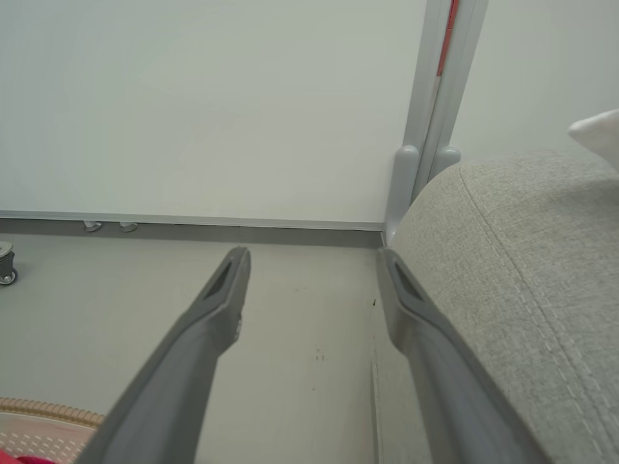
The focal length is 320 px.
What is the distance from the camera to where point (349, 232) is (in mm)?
721

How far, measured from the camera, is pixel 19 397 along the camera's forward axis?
415 mm

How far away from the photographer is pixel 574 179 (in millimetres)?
198

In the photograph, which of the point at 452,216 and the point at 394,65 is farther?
the point at 394,65

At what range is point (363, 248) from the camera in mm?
676

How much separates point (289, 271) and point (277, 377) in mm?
214

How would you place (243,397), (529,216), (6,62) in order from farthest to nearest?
1. (6,62)
2. (243,397)
3. (529,216)

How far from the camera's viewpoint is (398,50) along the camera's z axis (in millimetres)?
447

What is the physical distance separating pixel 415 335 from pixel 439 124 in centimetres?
50.5

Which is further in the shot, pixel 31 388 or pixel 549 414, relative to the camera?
pixel 31 388

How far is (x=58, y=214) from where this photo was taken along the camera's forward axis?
64.9 cm

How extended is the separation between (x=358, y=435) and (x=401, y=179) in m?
0.39

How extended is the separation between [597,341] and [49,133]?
2.454 ft

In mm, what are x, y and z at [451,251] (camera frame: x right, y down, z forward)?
(93, 12, 207)

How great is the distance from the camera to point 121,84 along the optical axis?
488 millimetres

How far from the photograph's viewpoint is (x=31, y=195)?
24.49 inches

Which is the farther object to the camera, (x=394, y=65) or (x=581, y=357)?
(x=394, y=65)

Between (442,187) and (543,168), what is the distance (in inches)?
2.71

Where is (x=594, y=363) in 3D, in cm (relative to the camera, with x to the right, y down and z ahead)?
(10.7, 4.9, 11.7)

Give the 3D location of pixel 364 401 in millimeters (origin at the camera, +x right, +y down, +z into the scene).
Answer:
(74, 226, 419)

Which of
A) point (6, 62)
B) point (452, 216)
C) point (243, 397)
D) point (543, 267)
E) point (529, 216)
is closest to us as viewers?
point (543, 267)

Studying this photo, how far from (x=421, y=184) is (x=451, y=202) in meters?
0.35

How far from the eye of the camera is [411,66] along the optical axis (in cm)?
45.8
